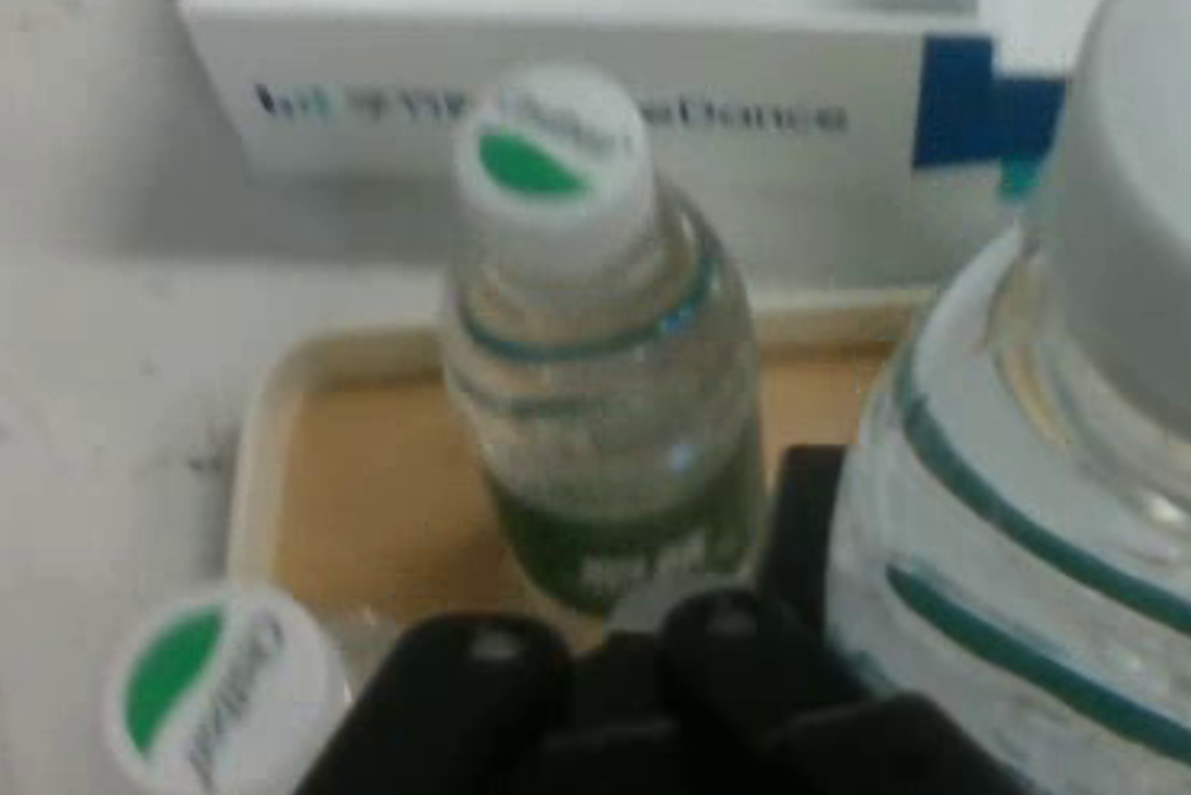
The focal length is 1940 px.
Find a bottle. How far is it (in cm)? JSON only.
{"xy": [597, 317], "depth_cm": 33.1}
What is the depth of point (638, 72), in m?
0.483
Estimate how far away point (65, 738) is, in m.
0.456
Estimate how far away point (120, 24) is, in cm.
56.0
